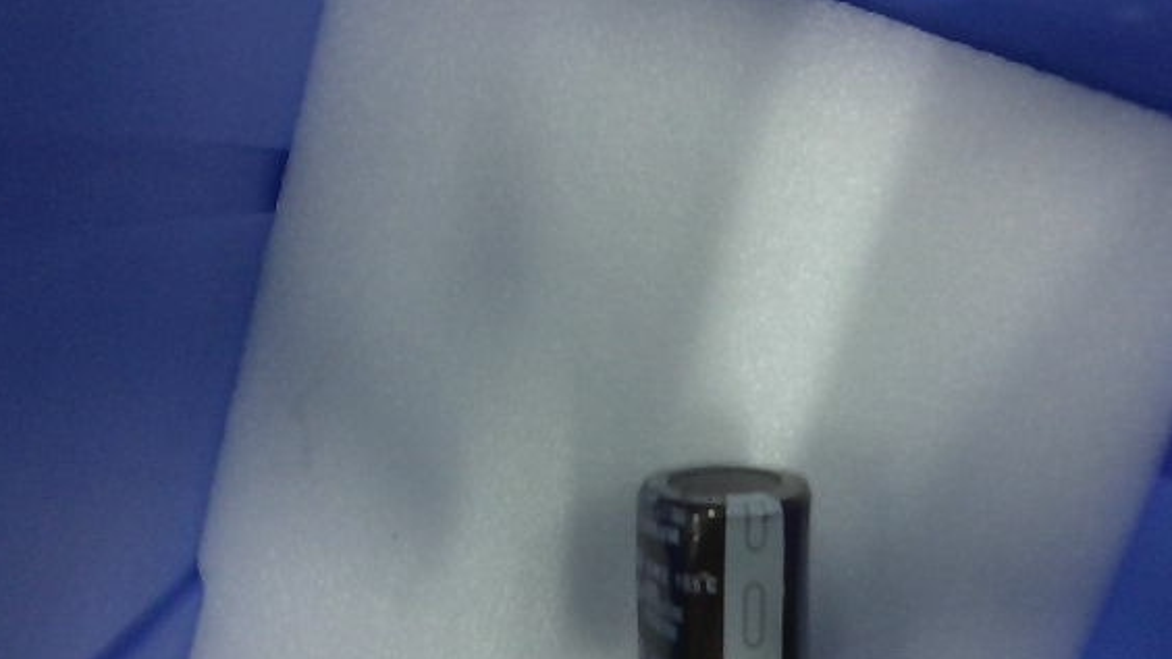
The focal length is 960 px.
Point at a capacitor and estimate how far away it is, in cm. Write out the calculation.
Location: (720, 531)
Endpoints: (638, 635), (804, 636)
Size in pixels = sqrt((804 - 638)^2 + (636 - 635)^2) = 166 px
Real size ≈ 3.2 cm
Distance = focal length * real size / size in pixels = 960 * 3.2 / 166 = 18.5 cm
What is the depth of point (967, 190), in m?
0.200
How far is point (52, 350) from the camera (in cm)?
12.9
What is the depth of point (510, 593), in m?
0.213
